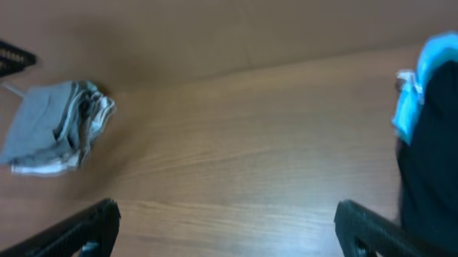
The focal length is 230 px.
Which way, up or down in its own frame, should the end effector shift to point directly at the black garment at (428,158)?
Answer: down
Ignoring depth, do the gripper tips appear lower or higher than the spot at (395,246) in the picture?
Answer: higher
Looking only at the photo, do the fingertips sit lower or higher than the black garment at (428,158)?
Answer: lower
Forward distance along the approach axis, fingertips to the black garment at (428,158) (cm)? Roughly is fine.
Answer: 25
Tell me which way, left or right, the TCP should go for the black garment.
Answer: right
